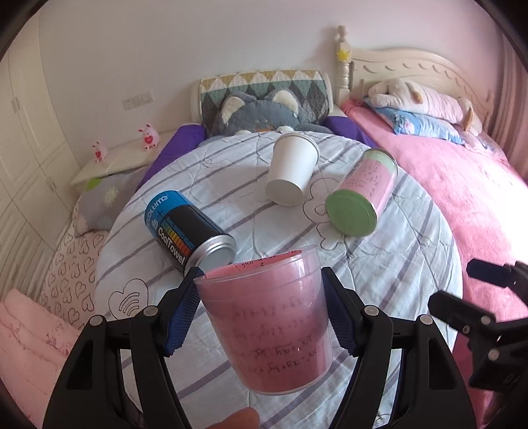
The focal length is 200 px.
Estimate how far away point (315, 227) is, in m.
0.25
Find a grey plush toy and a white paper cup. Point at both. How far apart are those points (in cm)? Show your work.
Grey plush toy: pixel (243, 114), depth ≈ 84.1 cm
White paper cup: pixel (296, 152), depth ≈ 27.0 cm
Difference across the image ≈ 40.1 cm
Depth difference = 84.1 - 27.0 = 57.1 cm
Straight-line distance = √(difference across the image² + depth difference²) = √(40.1² + 57.1²) = 69.8 cm
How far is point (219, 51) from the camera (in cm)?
86.2
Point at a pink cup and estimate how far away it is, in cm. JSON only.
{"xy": [266, 307], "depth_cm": 7.7}
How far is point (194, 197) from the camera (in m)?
0.31
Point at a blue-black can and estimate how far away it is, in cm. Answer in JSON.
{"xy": [195, 242], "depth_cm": 17.4}
